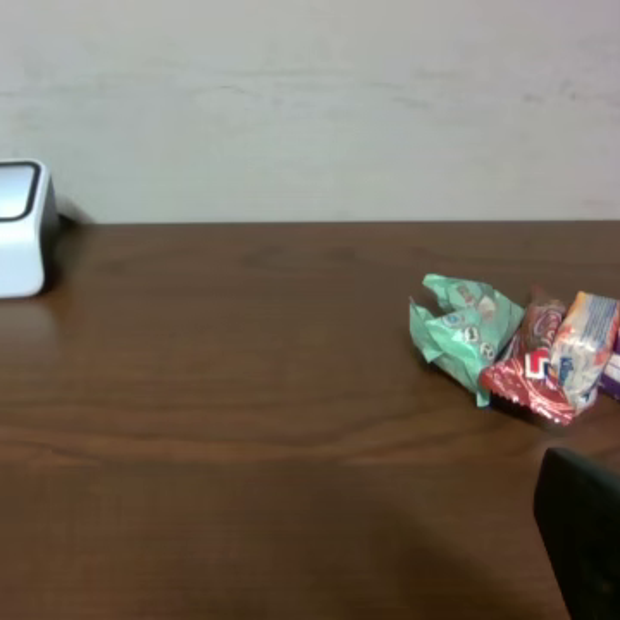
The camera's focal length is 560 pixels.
### my fingertips and the green packet: how far apart in millimetres? Return JSON.
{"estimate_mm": 296}

